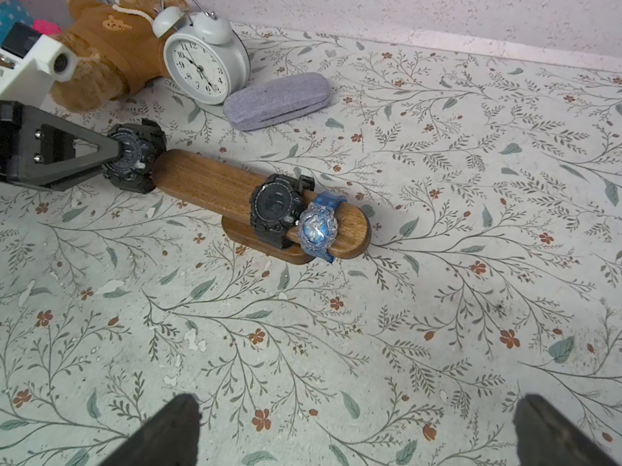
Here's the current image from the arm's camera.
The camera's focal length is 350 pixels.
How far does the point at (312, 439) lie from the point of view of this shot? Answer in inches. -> I'd say 12.9 inches.
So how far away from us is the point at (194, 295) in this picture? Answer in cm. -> About 42.5 centimetres.
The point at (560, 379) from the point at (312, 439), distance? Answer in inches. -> My estimate is 9.4 inches.
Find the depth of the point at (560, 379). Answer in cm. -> About 30.9 centimetres from the camera.
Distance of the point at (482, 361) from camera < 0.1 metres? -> no
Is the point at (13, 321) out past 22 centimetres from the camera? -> yes
